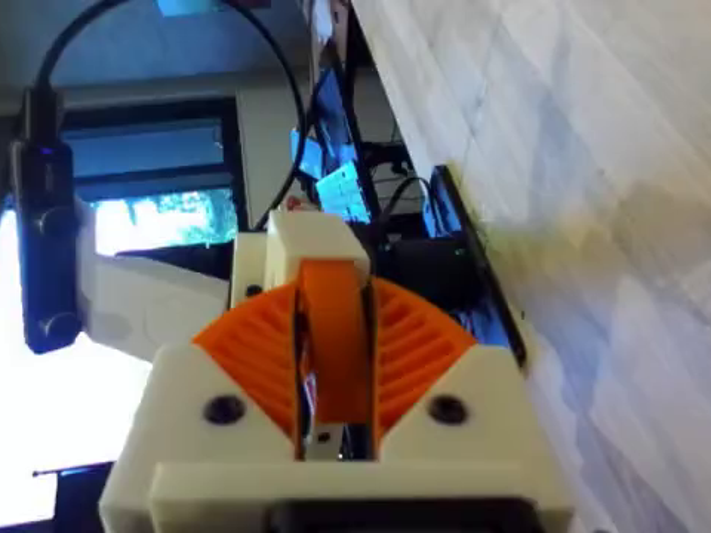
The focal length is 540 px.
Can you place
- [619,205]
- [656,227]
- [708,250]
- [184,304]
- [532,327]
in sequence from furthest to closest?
[532,327] > [184,304] > [619,205] > [656,227] > [708,250]

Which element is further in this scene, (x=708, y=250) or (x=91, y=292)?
(x=91, y=292)

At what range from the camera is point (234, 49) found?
243.6 centimetres

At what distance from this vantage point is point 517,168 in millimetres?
372

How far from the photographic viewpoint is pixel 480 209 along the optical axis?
17.39 inches

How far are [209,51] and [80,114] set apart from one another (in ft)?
2.35

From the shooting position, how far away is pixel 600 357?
1.007 ft

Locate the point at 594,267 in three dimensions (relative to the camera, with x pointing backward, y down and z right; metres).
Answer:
(-0.301, 0.000, 0.129)

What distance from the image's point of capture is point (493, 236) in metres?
0.42

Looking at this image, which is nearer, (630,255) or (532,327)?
(630,255)

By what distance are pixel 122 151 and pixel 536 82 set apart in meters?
2.62

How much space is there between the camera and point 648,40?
0.798ft

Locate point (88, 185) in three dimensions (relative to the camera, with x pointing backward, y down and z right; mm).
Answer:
(-2571, -395, -1307)

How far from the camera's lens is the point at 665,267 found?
0.25 meters

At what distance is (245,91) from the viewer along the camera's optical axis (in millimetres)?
2595

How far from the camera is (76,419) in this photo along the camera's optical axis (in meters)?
1.91

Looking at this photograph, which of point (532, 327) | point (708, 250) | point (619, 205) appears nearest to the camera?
point (708, 250)

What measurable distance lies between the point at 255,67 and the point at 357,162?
6.512ft

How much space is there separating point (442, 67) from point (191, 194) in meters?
2.31

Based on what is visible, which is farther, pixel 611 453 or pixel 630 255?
pixel 611 453

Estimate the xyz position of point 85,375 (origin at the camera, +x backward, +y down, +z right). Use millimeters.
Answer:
(-1996, 412, -1022)

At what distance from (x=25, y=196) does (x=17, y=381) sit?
6.697 feet

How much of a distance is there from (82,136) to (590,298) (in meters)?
2.78
